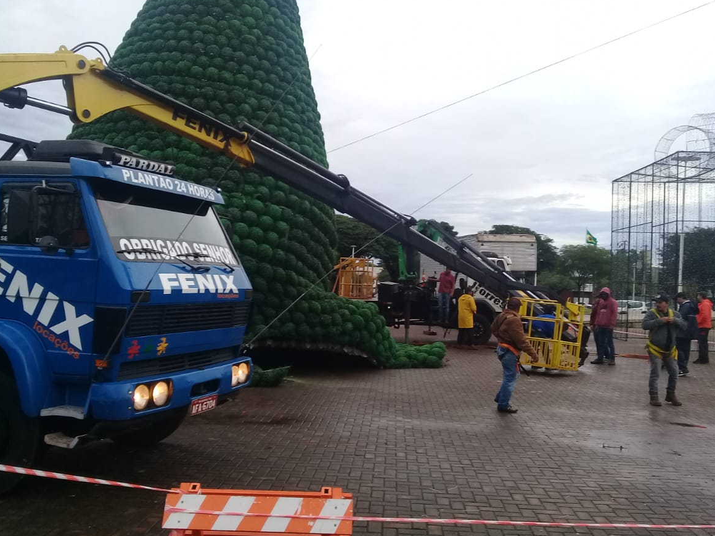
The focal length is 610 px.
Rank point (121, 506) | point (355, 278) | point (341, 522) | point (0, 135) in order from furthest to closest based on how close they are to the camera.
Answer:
point (355, 278) → point (0, 135) → point (121, 506) → point (341, 522)

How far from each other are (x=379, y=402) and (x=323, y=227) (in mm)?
3883

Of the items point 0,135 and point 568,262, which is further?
point 568,262

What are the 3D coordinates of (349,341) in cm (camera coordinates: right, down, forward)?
(-15, 128, 1060)

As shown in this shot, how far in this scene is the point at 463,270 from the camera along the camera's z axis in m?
14.4

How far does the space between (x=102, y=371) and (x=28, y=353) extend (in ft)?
1.96

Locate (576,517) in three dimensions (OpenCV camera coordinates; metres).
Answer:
(1.67, 1.90, 4.65)

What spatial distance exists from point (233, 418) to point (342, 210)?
14.7 ft

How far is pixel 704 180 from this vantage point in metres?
17.7

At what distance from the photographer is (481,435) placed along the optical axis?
7044mm

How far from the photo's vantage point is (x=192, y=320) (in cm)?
496

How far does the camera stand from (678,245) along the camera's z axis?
1860cm

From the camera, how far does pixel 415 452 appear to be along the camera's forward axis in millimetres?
6280

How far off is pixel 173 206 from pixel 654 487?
496 centimetres

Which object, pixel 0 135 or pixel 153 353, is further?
pixel 0 135

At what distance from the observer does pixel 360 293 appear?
18.9 metres

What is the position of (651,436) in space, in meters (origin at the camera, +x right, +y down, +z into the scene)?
(3.47, 1.99, 7.21)

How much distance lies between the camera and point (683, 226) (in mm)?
17887

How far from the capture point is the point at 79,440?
4.42 meters

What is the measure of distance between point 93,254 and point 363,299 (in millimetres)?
14200

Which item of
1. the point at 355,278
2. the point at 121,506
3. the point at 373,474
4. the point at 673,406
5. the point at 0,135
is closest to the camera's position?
the point at 121,506

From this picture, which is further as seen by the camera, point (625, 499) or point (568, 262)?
point (568, 262)

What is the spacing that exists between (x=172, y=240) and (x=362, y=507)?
8.82 ft
